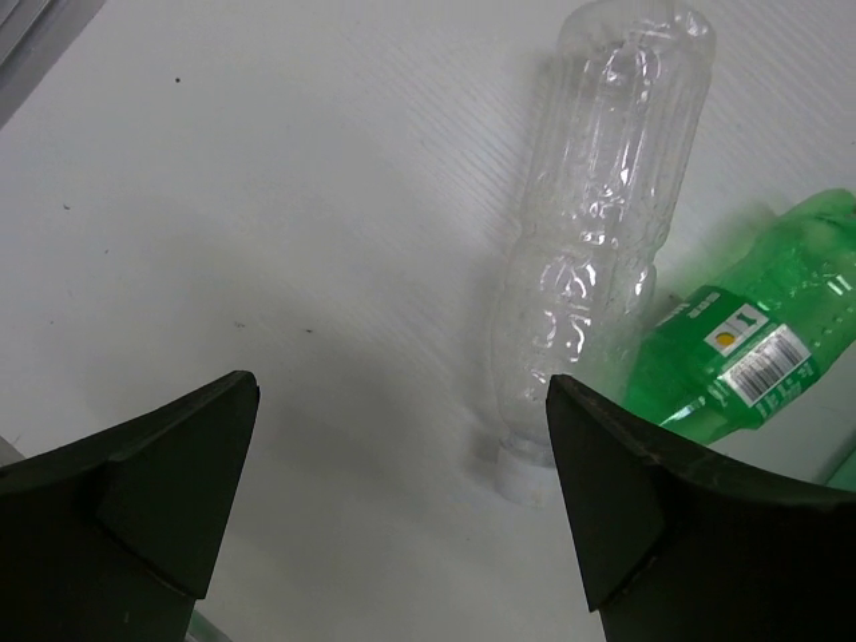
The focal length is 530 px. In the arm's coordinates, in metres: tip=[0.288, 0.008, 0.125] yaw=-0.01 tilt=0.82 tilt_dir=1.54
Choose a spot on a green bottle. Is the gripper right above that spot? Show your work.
Green bottle: pixel (756, 335)
Spot straight below the gripper: (404, 344)
Offset right in the picture ≈ 0.140 m
Offset up in the picture ≈ 0.009 m
Picture right, in the arm's axes = (cos(yaw), sin(yaw)) = (cos(-0.01), sin(-0.01)) = (1.000, -0.010)
Picture up, in the arm's axes = (-sin(yaw), cos(yaw)) = (0.010, 1.000)
Move = offset right × picture right + offset up × picture up = 0.140 × (1.000, -0.010) + 0.009 × (0.010, 1.000) = (0.140, 0.008) m
Goal = tip + move = (0.288, 0.008) + (0.140, 0.008) = (0.428, 0.016) m
Length of the move = √(0.140² + 0.008²) = 0.140 m
Lined up (within 0.02 m)? 0.140 ≥ 0.02, so no
